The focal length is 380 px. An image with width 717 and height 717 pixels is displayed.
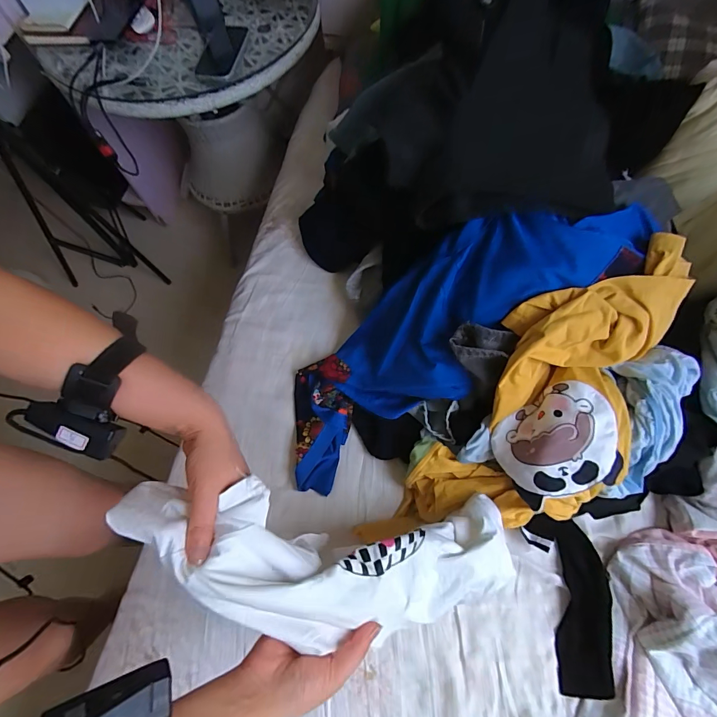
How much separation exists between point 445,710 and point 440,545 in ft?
0.81

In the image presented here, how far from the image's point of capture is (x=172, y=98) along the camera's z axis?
70.1 cm

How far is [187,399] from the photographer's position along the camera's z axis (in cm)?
33.2

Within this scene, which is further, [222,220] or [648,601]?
[222,220]

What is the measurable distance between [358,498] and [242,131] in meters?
0.97

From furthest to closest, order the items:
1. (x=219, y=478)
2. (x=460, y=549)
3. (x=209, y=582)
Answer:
(x=460, y=549), (x=219, y=478), (x=209, y=582)

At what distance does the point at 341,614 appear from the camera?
323mm

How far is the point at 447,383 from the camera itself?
509 millimetres

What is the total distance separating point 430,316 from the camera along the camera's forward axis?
0.52 metres

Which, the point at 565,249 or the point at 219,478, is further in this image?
the point at 565,249

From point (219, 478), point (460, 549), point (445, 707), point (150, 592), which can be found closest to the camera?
point (219, 478)

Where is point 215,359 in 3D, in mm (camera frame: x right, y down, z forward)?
(-253, 1, 669)

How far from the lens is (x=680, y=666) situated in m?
0.46

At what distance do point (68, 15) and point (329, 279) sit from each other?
0.78 m

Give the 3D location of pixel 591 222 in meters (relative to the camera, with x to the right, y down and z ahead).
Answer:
(0.270, -0.158, 0.439)

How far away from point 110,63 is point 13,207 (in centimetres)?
67.3

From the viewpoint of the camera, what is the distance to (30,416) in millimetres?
316

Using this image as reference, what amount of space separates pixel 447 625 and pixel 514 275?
1.541 feet

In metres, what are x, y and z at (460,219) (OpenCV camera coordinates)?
(0.127, -0.174, 0.474)

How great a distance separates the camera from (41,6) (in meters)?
0.76

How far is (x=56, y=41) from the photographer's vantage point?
76.4 centimetres

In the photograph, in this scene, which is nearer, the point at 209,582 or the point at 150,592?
the point at 209,582

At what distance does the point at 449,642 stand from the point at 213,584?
0.38 meters
